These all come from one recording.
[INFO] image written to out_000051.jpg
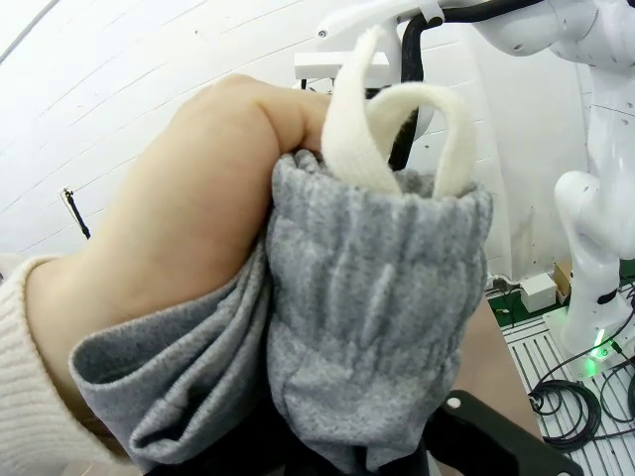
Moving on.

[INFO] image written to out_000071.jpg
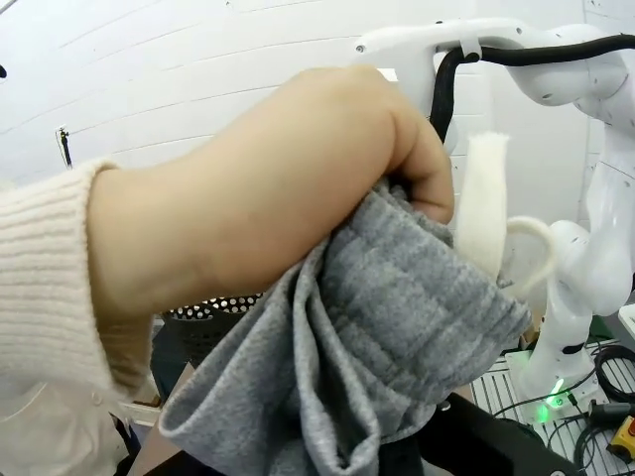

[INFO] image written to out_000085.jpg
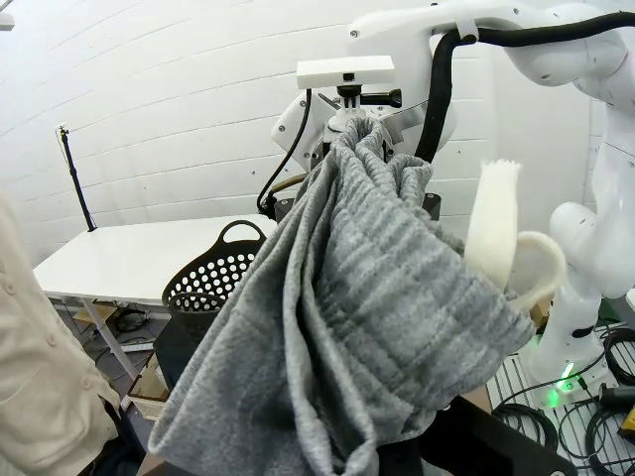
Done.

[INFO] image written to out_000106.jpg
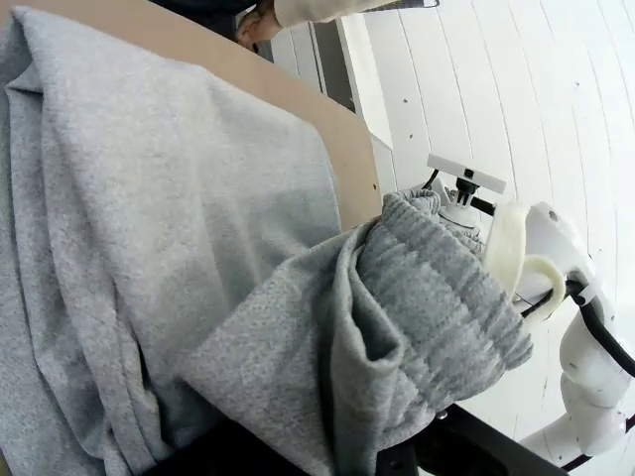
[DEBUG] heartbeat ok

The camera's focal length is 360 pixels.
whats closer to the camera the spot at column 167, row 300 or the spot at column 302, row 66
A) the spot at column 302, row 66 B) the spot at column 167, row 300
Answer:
B
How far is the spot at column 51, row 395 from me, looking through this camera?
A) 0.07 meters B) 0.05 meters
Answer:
A
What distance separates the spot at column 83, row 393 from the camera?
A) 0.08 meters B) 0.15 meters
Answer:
A
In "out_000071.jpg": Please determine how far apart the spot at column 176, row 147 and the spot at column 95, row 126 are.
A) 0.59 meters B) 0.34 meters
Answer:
A
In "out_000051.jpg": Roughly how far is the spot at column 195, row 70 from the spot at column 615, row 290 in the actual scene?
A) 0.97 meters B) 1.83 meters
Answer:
B
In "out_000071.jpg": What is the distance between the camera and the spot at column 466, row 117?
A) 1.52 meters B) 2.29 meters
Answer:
A
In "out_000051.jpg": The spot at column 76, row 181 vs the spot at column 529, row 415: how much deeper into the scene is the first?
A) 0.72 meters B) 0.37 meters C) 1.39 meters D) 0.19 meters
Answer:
C
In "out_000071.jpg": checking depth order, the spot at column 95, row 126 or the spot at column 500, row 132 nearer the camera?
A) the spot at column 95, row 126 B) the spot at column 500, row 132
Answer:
B
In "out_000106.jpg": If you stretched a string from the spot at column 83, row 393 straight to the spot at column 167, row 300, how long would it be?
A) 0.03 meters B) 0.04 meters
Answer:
B
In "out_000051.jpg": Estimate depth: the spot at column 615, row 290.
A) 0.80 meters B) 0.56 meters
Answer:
B
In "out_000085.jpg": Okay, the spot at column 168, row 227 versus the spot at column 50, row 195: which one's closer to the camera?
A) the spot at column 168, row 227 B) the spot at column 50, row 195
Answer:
A
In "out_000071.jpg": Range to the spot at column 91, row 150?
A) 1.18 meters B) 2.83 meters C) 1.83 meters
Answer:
C
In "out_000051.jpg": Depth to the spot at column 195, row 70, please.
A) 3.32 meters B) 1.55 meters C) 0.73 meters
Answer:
B
